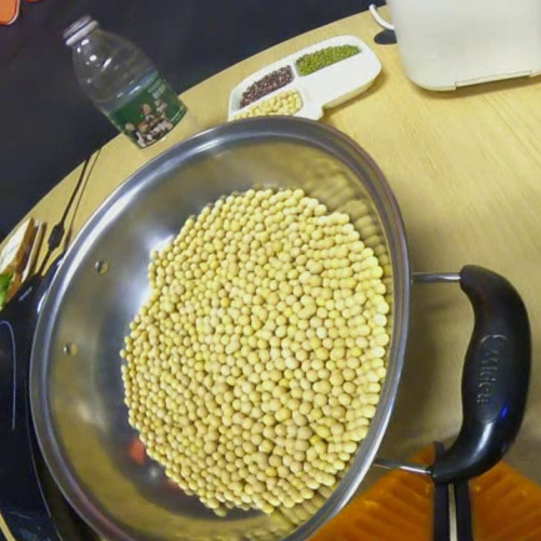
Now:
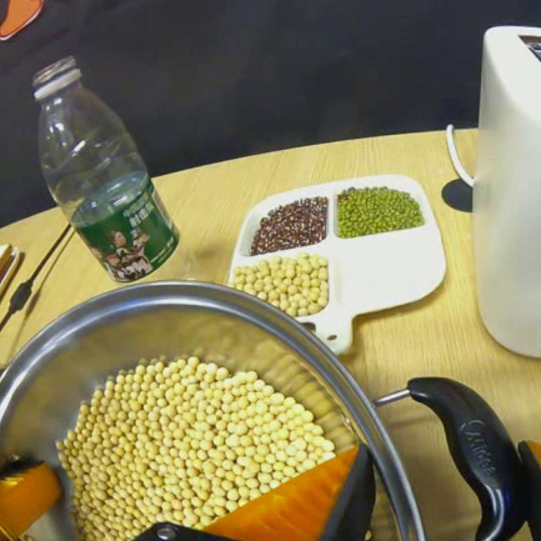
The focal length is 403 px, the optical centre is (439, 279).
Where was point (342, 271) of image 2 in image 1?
[309, 89]
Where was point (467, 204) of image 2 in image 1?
[393, 39]
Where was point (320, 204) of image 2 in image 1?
[284, 70]
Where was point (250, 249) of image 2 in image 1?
[239, 106]
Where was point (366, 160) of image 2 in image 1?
[312, 39]
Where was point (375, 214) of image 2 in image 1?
[325, 59]
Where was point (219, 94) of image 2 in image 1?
[178, 36]
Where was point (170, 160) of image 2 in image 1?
hidden
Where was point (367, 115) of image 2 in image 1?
[304, 17]
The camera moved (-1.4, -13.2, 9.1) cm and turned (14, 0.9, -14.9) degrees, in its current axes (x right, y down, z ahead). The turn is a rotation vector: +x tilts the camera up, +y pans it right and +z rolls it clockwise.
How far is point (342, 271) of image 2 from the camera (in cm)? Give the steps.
Same point in image 1: (309, 89)
Lens distortion: too large to triangulate
Depth ≈ 26.8 cm
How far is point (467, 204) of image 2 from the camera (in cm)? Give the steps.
Same point in image 1: (393, 39)
Lens distortion: too large to triangulate
Depth ≈ 34.4 cm
